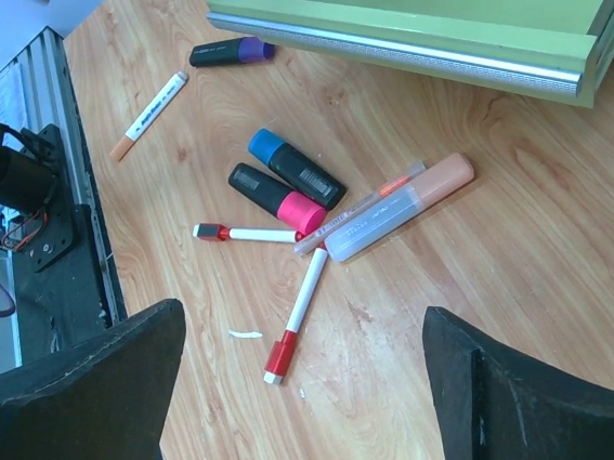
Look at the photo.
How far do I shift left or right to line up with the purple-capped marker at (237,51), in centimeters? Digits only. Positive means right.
-7.8
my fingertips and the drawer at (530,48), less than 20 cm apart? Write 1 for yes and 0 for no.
1
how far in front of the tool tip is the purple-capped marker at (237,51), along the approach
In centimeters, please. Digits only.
37.1
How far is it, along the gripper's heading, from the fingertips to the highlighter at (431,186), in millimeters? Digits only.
163
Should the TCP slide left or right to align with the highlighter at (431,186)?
right
